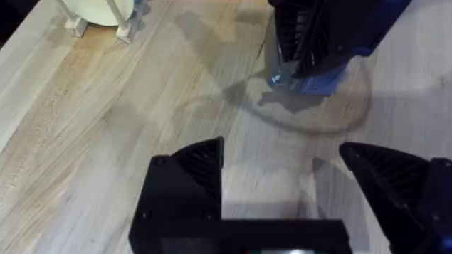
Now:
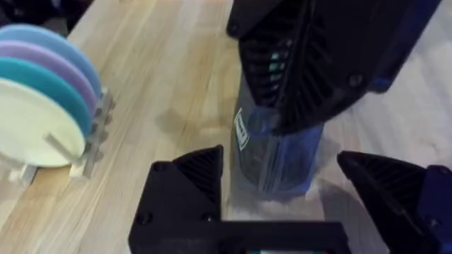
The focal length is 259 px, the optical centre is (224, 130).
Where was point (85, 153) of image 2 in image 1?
[131, 18]
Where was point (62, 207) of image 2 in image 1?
[107, 60]
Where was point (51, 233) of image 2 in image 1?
[98, 77]
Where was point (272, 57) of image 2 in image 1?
moved
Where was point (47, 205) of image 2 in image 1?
[95, 56]
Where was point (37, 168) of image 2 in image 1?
[88, 23]
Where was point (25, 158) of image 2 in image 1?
[80, 11]
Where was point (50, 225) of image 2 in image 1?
[97, 71]
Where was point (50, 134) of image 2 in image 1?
out of view
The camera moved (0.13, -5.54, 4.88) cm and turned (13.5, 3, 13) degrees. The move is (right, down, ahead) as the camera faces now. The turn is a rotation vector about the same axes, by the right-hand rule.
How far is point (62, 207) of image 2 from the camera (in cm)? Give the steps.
Match in image 1: (107, 60)
Lens distortion: small
With the camera's turn undone = (107, 60) rotated by (-13.5, -3, -13) degrees = (87, 151)
Shift in y = 151 − 207 = -56 px
Pixels from centre = 151 − 130 = 21 px
Depth = (focal length × move down − pixels from centre × move ahead) ÷ shift = (259 × (-5.54) − 21 × 4.88) ÷ (-56) = (-1434.86 − 102.48) ÷ (-56) = -1537.34 ÷ (-56) = 27.5 cm
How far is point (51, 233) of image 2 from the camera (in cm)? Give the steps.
Match in image 1: (98, 77)
Lens distortion: small
With the camera's turn undone = (98, 77) rotated by (-13.5, -3, -13) degrees = (80, 169)
Shift in y = 169 − 233 = -64 px
Pixels from centre = 169 − 130 = 39 px
Depth = (focal length × move down − pixels from centre × move ahead) ÷ shift = (259 × (-5.54) − 39 × 4.88) ÷ (-64) = (-1434.86 − 190.32) ÷ (-64) = -1625.18 ÷ (-64) = 25.4 cm
